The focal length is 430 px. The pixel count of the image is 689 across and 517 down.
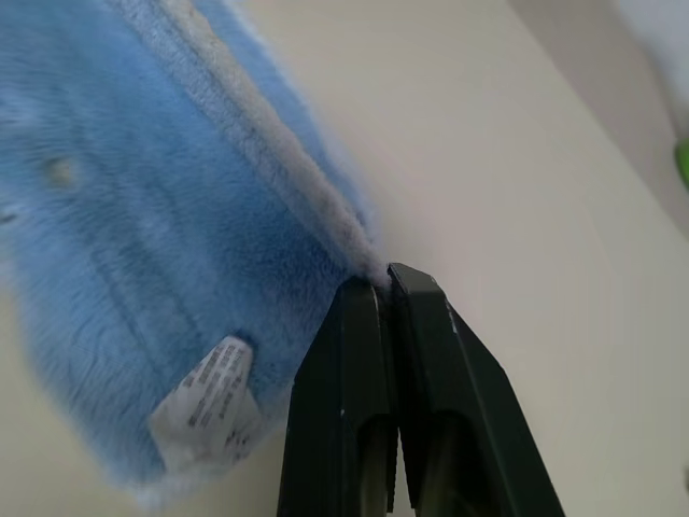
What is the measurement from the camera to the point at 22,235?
99mm

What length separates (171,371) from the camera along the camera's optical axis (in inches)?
3.90

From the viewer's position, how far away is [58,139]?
0.108 metres

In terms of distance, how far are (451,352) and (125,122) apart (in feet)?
0.337

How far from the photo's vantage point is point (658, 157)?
342mm

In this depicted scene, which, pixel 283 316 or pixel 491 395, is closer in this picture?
pixel 491 395

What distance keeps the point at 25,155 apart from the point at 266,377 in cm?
8.2

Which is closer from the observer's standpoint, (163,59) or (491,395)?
(491,395)

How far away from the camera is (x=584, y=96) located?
1.045 feet

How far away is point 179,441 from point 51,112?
9.0 centimetres

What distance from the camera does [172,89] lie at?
113mm

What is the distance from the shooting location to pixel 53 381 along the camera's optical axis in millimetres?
93

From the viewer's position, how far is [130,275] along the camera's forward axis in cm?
10.4

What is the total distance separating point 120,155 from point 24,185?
0.023m

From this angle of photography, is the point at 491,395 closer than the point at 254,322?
Yes

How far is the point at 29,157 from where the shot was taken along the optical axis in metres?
0.105

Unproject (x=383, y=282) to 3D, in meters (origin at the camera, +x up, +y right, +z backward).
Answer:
(-0.005, 0.009, -0.090)

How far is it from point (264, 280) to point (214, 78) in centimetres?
5.5

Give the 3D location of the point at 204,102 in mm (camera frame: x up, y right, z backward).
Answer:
(41, -36, -112)

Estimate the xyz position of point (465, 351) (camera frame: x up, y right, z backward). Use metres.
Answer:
(-0.014, 0.020, -0.066)

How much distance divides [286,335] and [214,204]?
3.9 cm
